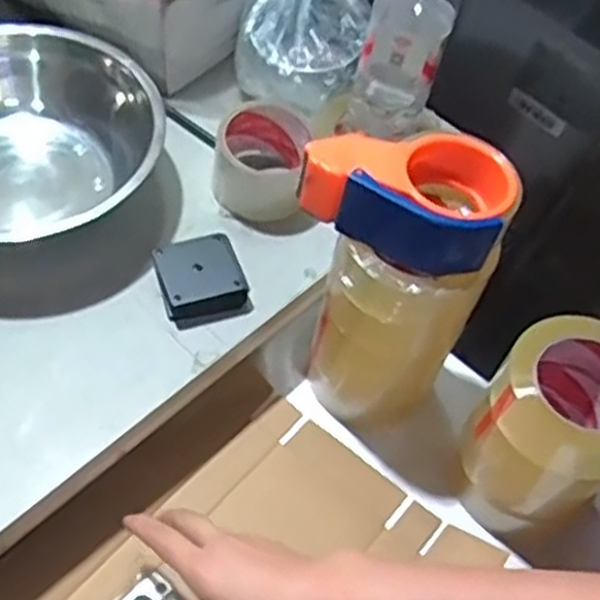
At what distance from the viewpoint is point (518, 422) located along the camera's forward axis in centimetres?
57.5

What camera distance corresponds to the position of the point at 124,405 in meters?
0.592

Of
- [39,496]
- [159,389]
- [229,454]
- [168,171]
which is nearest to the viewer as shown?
[39,496]

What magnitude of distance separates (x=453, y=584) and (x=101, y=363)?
31.6 cm

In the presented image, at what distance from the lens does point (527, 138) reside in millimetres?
942

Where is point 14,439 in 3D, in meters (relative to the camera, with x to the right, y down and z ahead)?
(-0.207, 0.101, 0.550)

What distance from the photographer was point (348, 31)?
2.556 feet

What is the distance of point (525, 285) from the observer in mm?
1139

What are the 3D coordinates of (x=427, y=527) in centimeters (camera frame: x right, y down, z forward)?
(10.7, 19.2, 65.6)

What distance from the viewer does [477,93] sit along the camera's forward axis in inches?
37.52

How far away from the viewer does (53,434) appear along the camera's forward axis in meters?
0.563

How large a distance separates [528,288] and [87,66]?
2.292 feet

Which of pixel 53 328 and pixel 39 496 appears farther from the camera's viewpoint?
pixel 53 328

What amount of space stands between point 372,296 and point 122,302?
0.217 metres

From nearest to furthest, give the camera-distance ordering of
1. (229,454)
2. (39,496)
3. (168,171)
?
(39,496)
(229,454)
(168,171)

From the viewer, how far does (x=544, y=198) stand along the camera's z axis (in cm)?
99.8

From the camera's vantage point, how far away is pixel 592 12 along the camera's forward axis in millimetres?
823

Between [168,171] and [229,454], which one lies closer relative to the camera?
[229,454]

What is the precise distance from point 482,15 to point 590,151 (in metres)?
0.181

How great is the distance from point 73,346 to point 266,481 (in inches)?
7.84

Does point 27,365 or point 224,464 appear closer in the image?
point 27,365

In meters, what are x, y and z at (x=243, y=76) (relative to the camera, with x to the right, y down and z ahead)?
(-0.056, -0.215, 0.794)

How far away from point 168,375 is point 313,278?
0.154 meters
